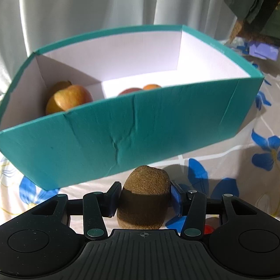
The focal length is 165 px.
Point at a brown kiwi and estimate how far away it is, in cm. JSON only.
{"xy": [146, 182], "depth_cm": 12.3}
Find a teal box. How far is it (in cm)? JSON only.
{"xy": [121, 131], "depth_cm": 13.3}
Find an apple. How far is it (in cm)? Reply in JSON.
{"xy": [69, 99], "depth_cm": 18.0}
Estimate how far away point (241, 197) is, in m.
0.169
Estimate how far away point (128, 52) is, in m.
0.271
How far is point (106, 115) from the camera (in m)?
0.115
